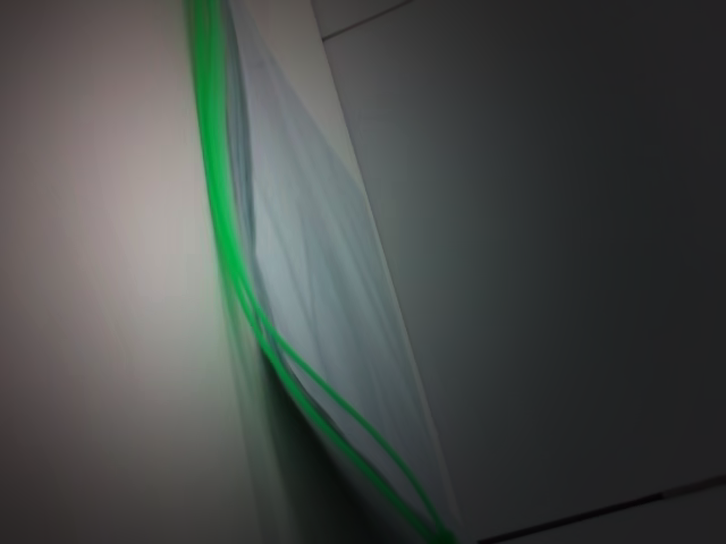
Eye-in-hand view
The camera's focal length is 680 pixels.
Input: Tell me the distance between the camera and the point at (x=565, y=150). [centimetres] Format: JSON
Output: {"result_cm": 48.1}
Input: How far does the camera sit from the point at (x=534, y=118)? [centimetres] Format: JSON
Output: {"result_cm": 49.1}
